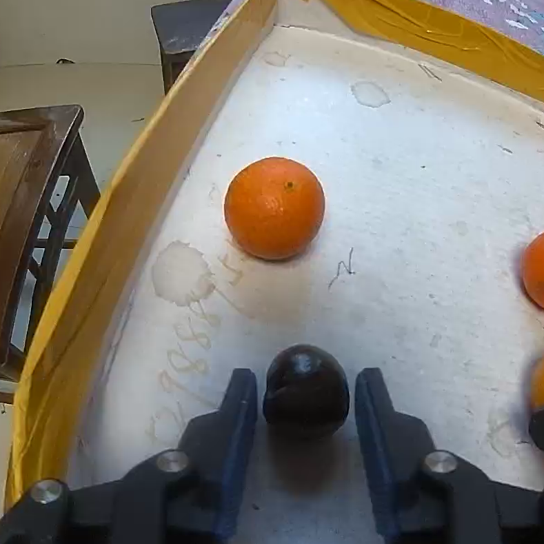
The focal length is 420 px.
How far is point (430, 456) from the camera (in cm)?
7.8
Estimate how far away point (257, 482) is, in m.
0.115
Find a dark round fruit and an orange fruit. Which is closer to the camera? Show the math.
Dark round fruit: at (304, 388), depth ≈ 11.0 cm
Orange fruit: at (274, 211), depth ≈ 13.4 cm
Compare the depths: 11.0 < 13.4
Closer to the camera: dark round fruit
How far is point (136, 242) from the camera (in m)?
0.132
